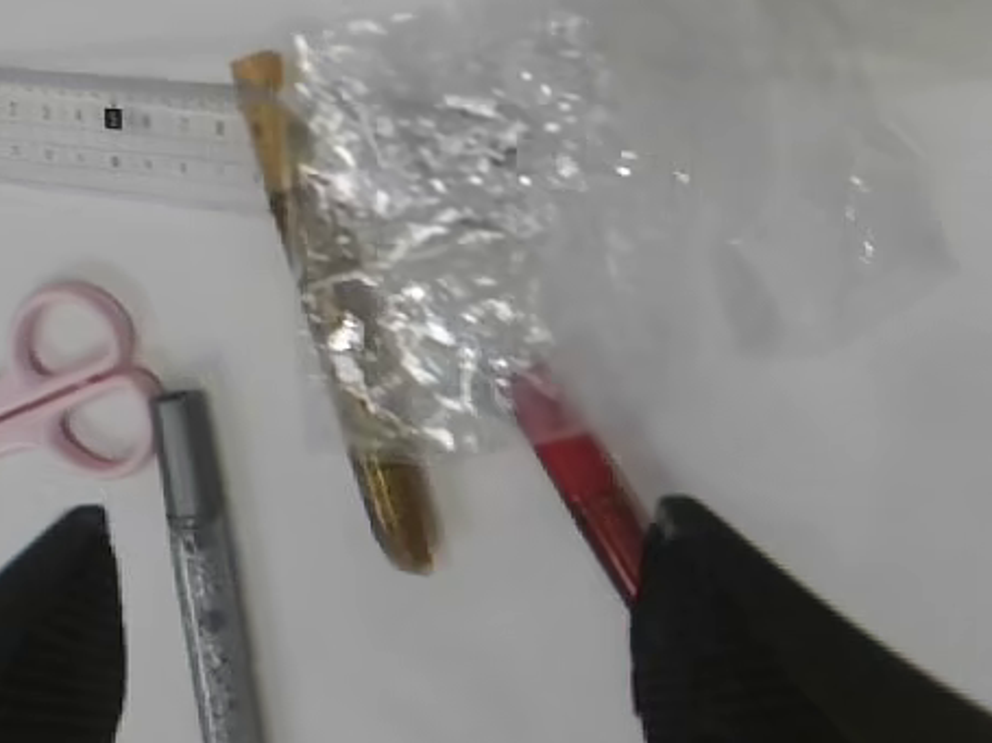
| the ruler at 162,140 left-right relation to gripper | left |
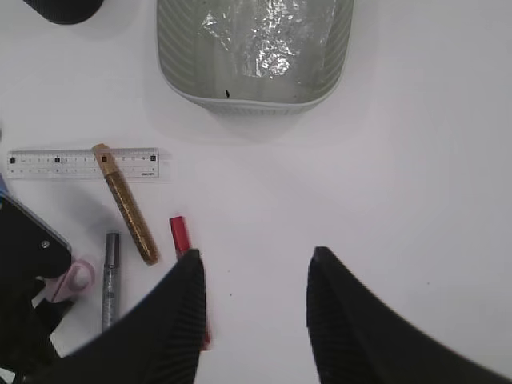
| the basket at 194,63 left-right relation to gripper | left |
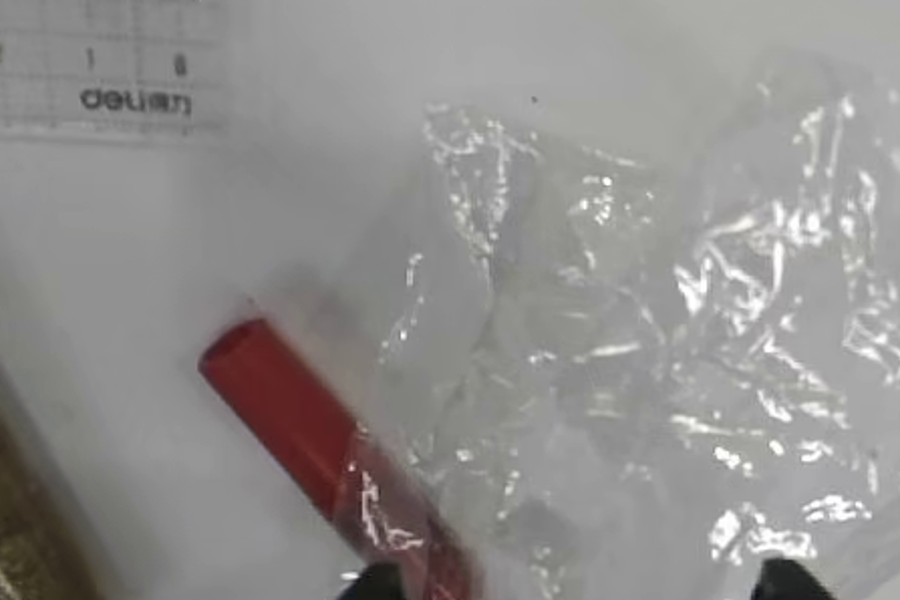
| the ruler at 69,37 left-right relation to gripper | left |
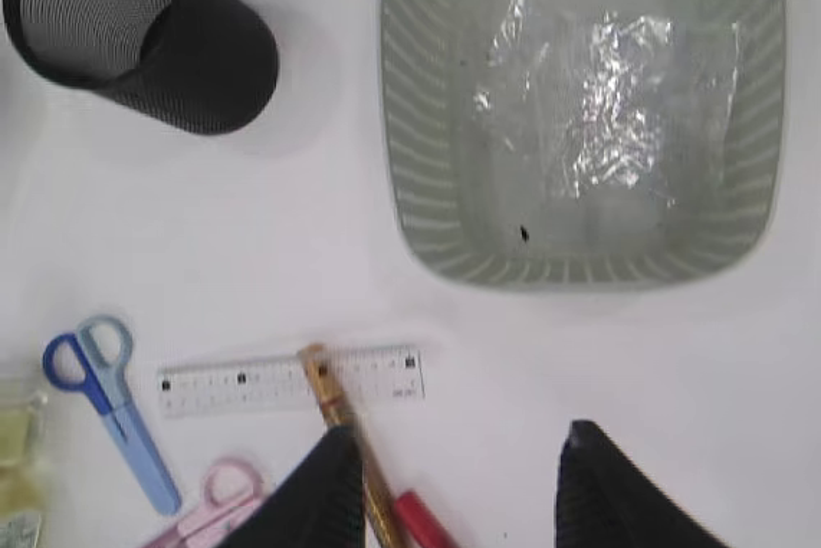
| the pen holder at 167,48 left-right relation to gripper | left |
